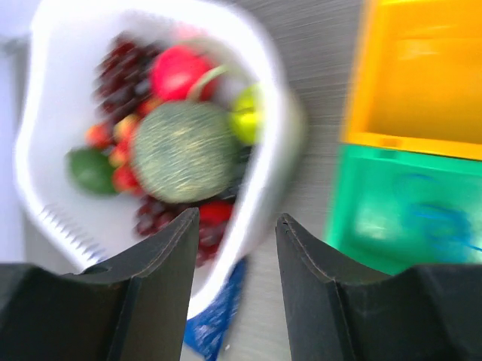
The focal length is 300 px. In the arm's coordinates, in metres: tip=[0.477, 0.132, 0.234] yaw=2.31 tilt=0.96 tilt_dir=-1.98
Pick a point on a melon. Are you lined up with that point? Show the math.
Melon: pixel (184, 146)
Where the gripper would land if lowered vertically: (333, 192)
Offset right in the image ≈ -0.119 m
Offset up in the image ≈ 0.046 m
Image right, in the arm's axes = (cos(yaw), sin(yaw)) = (cos(2.31), sin(2.31)) = (-0.674, 0.739)
Image up, in the arm's axes = (-sin(yaw), cos(yaw)) = (-0.739, -0.674)
Move = offset right × image right + offset up × image up = -0.119 × (-0.674, 0.739) + 0.046 × (-0.739, -0.674) = (0.046, -0.119) m
Target = tip + move = (0.477, 0.132) + (0.046, -0.119) = (0.523, 0.013) m
Distance to move = √(0.046² + (-0.119)²) = 0.128 m
Lined up (within 0.02 m)? 0.128 ≥ 0.02, so no
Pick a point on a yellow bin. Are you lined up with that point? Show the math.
Yellow bin: pixel (416, 98)
Where the gripper would land if lowered vertically: (333, 192)
Offset right in the image ≈ 0.079 m
Offset up in the image ≈ 0.096 m
Image right, in the arm's axes = (cos(yaw), sin(yaw)) = (cos(2.31), sin(2.31)) = (-0.674, 0.739)
Image up, in the arm's axes = (-sin(yaw), cos(yaw)) = (-0.739, -0.674)
Move = offset right × image right + offset up × image up = 0.079 × (-0.674, 0.739) + 0.096 × (-0.739, -0.674) = (-0.124, -0.006) m
Target = tip + move = (0.477, 0.132) + (-0.124, -0.006) = (0.353, 0.126) m
Distance to move = √((-0.124)² + (-0.006)²) = 0.124 m
Lined up (within 0.02 m)? 0.124 ≥ 0.02, so no
